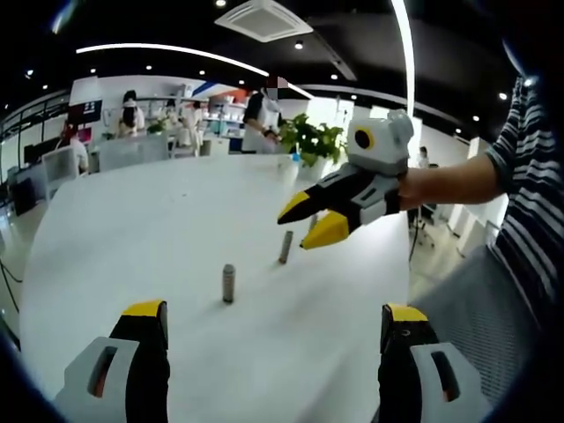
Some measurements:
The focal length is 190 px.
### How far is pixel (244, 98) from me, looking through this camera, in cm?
About 475.4 cm.

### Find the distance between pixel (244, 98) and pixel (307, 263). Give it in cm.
About 590.9 cm.

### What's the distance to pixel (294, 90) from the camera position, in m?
About 5.021 m.

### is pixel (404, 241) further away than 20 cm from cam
Yes.

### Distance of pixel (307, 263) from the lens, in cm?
About 31.5 cm.

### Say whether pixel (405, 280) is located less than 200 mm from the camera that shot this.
No.

